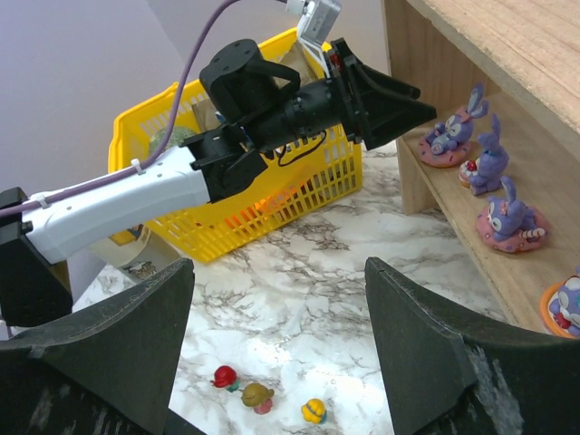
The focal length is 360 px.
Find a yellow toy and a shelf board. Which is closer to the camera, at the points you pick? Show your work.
Yellow toy: at (314, 410), depth ~ 48.0 cm
Shelf board: at (542, 169), depth ~ 40.3 cm
Depths: 40.3 < 48.0
Answer: shelf board
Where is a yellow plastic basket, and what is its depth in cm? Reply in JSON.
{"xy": [206, 231], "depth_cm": 67.0}
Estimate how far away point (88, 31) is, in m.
0.750
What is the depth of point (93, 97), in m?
0.785
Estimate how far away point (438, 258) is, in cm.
60.6
